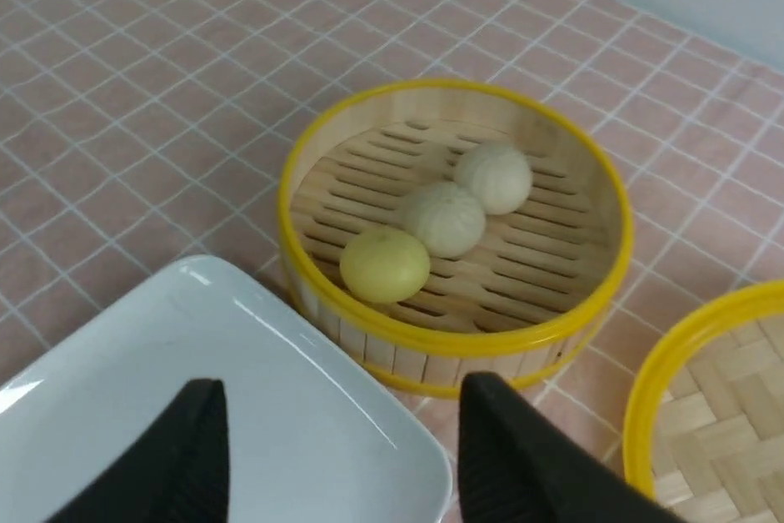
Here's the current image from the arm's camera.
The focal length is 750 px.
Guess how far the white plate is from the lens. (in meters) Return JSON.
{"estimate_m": 0.44}
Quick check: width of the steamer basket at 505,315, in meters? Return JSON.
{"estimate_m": 0.21}
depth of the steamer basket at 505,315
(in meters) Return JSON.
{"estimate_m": 0.46}
